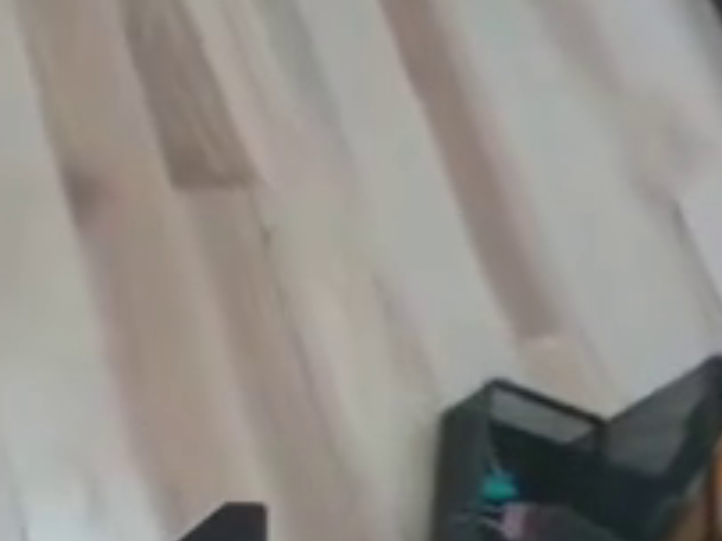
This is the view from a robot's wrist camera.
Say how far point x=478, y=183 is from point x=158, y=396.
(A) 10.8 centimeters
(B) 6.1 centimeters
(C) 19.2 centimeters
C
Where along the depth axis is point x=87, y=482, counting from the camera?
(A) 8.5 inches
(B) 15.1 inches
B
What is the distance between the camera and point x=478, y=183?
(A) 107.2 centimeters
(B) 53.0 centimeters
B
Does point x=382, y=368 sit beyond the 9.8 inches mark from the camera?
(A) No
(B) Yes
B
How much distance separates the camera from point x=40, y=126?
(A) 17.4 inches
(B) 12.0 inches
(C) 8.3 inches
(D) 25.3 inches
A
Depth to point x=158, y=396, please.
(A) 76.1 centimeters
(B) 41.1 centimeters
B
